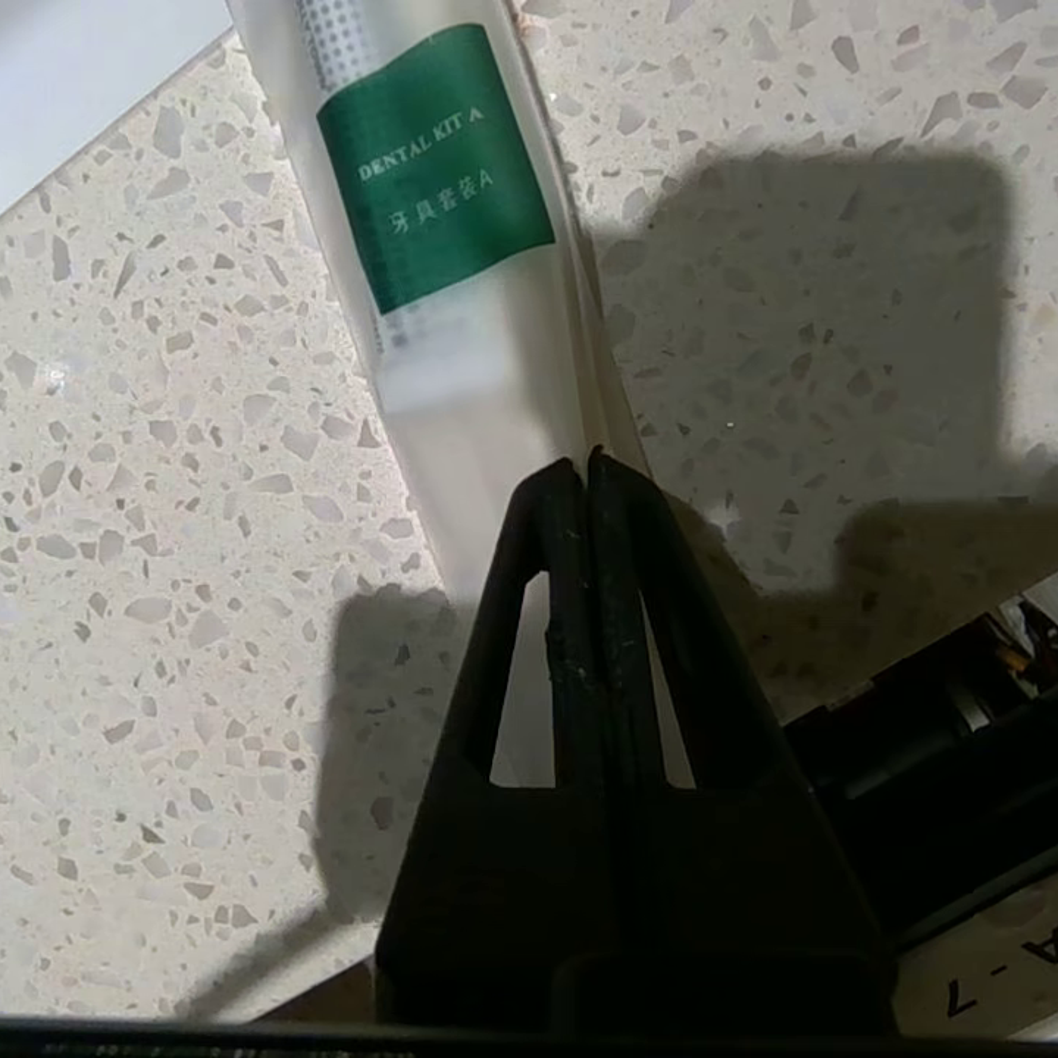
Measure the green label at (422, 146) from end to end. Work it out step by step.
True span ≈ 2.9 cm
Edges: (393, 62), (468, 276)
Apparent span = √((468 - 393)² + (276 - 62)²) = 227 px
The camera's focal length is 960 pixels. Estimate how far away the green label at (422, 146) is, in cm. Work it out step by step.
Distance = focal length × true span / apparent span = 960 × 2.9 / 227 = 12.3 cm
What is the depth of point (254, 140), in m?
0.14
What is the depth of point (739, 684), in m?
0.09
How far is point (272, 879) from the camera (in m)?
0.15
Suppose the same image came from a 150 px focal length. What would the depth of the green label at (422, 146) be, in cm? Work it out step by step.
Distance = focal length × true span / apparent span = 150 × 2.9 / 227 = 1.9 cm
